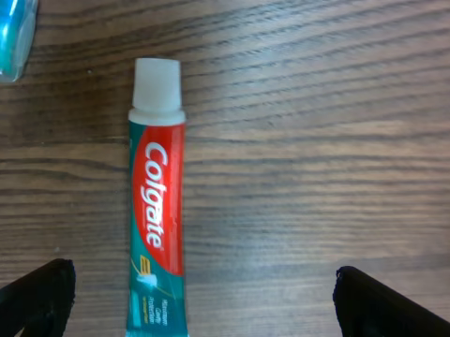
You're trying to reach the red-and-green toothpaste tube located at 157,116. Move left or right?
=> Left, as far as I can tell.
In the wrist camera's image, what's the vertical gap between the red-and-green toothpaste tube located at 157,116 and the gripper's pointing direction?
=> I'd say 4 centimetres up.
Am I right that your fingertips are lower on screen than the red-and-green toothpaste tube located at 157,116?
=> Yep.
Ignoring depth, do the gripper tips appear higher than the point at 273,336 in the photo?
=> Yep.
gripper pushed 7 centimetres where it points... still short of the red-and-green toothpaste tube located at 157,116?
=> nope
